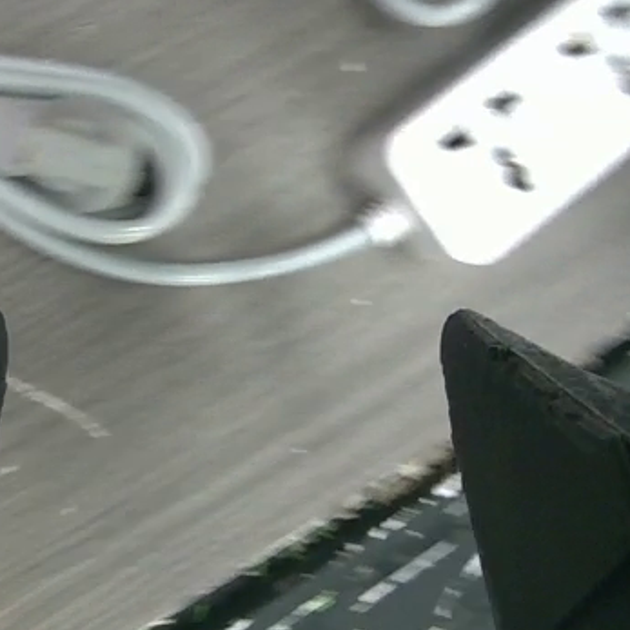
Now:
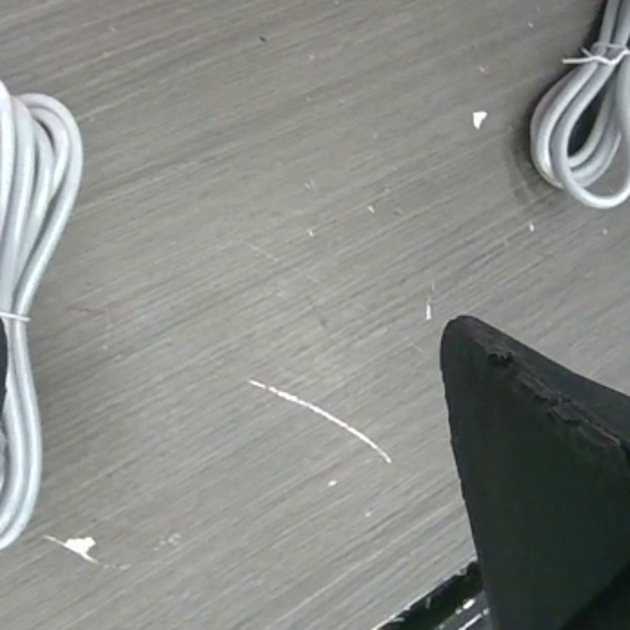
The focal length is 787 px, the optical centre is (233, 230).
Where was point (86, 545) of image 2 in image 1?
out of view
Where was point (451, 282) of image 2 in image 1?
[203, 164]
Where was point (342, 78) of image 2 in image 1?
out of view
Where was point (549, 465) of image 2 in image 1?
on the gripper
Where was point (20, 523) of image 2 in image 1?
out of view
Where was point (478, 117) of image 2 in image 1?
out of view
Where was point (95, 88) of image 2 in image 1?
out of view
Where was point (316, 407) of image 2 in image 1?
out of view
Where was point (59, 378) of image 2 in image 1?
out of view
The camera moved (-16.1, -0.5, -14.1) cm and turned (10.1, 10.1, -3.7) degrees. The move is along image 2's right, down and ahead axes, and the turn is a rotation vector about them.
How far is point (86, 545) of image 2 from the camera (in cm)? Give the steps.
Match in image 1: out of view, so can't triangulate
Depth: about 31.3 cm
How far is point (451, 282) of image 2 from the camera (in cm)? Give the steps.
Match in image 1: (203, 164)
Lens distortion: small
Corrected for the turn = (203, 164) rotated by (-10.1, -10.1, 3.7) degrees = (61, 297)
Disparity in x = 61 - 451 = -390 px
Pixels from centre = 61 - 233 = -172 px
Depth = (focal length * move right - pixels from centre * move ahead) / disparity = (787 * (-16.1) - (-172) * (-14.1)) / (-390) = (-12670.7 - 2425.2) / (-390) = -15095.9 / (-390) = 38.7 cm
